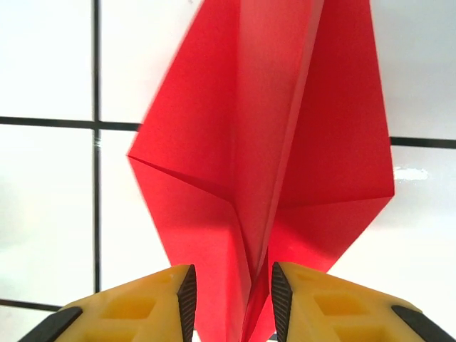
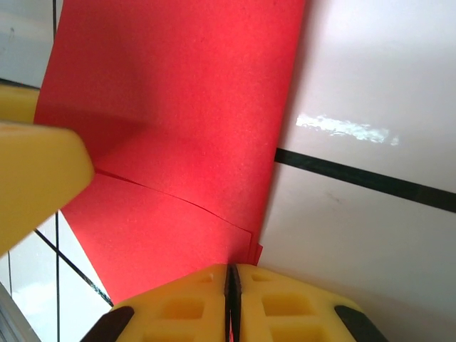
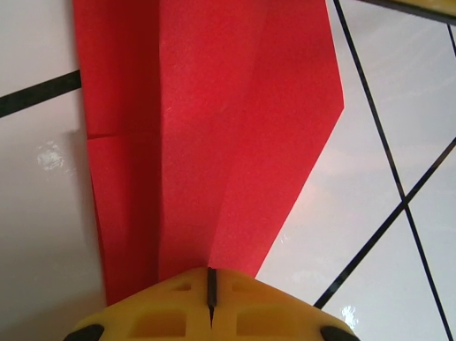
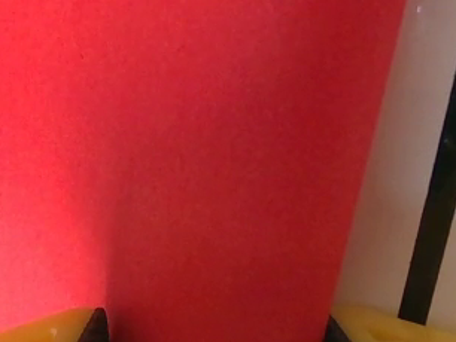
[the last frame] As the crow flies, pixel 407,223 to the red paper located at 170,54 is 4.0 centimetres.
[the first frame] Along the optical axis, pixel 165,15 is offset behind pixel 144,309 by 5.7 centimetres.
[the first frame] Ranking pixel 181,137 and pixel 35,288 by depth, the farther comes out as pixel 35,288.
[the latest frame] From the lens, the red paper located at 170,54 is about 7.8 centimetres away.
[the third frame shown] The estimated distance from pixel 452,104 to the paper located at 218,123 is 17.1 centimetres.
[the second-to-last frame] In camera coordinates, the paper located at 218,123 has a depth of 9.2 centimetres.
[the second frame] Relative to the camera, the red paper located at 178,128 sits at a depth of 9.0 centimetres.
